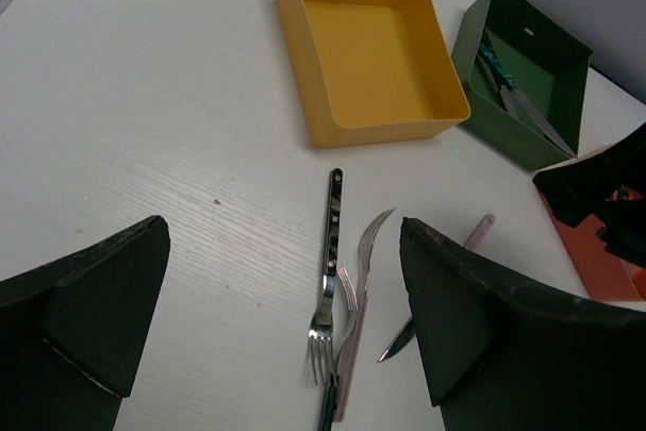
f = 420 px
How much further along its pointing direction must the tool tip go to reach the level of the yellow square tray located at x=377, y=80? 34.0cm
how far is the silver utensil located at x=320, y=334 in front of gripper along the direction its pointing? 5.5cm
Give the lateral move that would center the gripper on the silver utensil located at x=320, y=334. Right: 2.7cm
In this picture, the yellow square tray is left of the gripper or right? Right
